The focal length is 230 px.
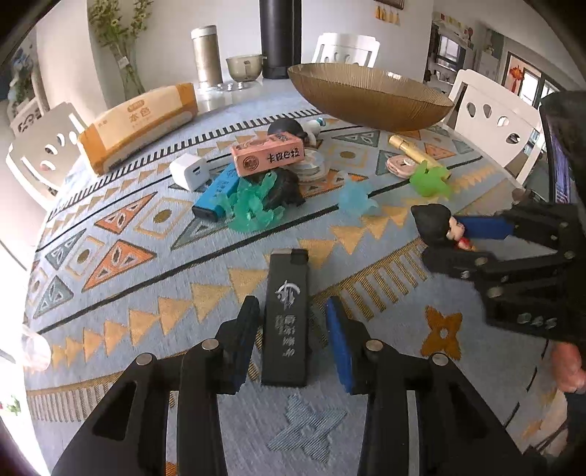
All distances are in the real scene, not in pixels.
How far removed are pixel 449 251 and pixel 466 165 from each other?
22.9 cm

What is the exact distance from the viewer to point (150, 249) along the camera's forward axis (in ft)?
0.51

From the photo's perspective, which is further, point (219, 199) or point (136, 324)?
point (219, 199)

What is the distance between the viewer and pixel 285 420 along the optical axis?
0.09 meters

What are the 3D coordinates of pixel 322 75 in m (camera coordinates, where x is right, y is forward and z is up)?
(0.060, 0.336, 0.319)

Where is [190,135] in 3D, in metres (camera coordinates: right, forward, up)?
(-0.145, 0.277, 0.159)

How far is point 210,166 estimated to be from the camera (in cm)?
22.0

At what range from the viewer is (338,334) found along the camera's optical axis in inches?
3.47

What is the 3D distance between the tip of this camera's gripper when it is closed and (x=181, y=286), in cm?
7.3

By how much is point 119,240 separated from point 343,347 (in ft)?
0.65

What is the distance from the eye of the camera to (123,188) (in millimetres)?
209

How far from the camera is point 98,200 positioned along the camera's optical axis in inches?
7.87

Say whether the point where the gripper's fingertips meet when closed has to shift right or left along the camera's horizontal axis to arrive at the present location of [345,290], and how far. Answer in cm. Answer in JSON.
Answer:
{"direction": "right", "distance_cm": 3.4}

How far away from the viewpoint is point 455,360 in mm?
99

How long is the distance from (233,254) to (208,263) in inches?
0.74

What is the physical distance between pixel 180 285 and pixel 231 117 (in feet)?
0.94

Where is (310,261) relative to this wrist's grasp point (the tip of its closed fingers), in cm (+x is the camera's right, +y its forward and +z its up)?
(1.4, 1.7, 2.3)

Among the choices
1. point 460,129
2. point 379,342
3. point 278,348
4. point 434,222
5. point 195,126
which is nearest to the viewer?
point 379,342

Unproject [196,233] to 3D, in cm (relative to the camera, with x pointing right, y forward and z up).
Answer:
(-7.2, 16.3, 0.8)

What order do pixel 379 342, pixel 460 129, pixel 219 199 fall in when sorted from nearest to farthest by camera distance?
pixel 379 342
pixel 219 199
pixel 460 129

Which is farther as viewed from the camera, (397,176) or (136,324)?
(397,176)

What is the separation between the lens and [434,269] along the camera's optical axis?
0.13 m

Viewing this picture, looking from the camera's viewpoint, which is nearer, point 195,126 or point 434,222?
point 434,222

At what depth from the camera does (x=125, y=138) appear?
0.23 meters

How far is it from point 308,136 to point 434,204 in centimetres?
15.2

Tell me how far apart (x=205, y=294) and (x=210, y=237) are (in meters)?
0.05

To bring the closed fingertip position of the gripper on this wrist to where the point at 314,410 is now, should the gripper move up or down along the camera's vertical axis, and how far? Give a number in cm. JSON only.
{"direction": "down", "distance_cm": 5.0}
